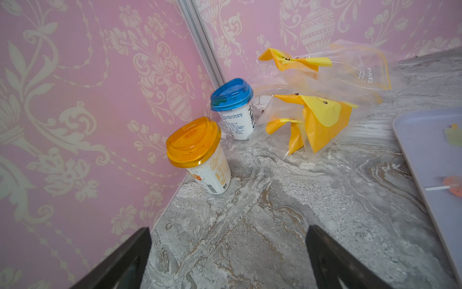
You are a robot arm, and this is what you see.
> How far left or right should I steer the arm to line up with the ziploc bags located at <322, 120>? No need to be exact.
Just about 5 inches right.
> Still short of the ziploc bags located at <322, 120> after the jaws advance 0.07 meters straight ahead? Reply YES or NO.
YES
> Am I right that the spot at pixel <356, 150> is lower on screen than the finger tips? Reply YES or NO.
NO.
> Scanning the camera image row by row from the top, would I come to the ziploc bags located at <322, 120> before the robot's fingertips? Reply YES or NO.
YES.
